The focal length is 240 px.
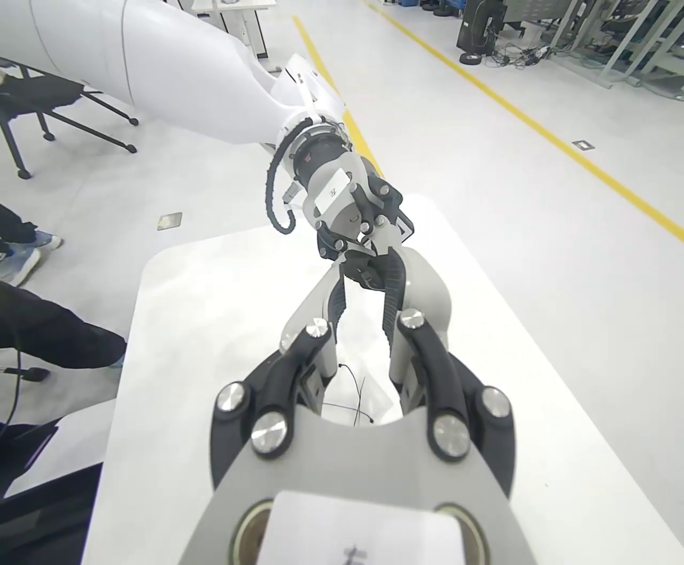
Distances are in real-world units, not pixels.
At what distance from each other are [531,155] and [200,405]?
233.9cm

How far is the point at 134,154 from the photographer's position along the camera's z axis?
69.58 inches

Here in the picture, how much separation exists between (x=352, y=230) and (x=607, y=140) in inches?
108.44

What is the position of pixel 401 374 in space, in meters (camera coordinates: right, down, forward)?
(0.014, 0.041, 0.088)

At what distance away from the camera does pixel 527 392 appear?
33.5 cm

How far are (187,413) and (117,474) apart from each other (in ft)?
0.28

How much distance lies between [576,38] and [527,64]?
25.53 inches

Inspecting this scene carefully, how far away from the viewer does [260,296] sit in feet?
1.35

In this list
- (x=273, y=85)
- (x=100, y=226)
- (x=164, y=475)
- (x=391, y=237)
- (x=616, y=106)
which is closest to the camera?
(x=391, y=237)

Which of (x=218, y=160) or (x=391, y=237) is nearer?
(x=391, y=237)

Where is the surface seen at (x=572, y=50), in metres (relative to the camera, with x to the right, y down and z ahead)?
(2.448, -2.485, 2.766)

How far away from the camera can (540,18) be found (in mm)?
2779

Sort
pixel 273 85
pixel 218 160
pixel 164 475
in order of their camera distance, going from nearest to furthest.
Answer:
1. pixel 273 85
2. pixel 164 475
3. pixel 218 160

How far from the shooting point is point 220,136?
0.24m

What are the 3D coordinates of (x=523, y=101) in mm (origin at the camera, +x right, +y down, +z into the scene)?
(1532, -1537, 2263)

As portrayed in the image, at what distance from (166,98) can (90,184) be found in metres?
2.17

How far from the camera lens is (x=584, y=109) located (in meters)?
2.18

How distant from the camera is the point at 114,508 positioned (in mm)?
262

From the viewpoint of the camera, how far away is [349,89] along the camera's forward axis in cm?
240.3

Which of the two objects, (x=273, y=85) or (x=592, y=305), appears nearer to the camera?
(x=273, y=85)

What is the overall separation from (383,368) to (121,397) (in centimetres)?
36.3

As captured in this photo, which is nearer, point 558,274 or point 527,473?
point 527,473

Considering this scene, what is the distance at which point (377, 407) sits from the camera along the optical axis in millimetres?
320
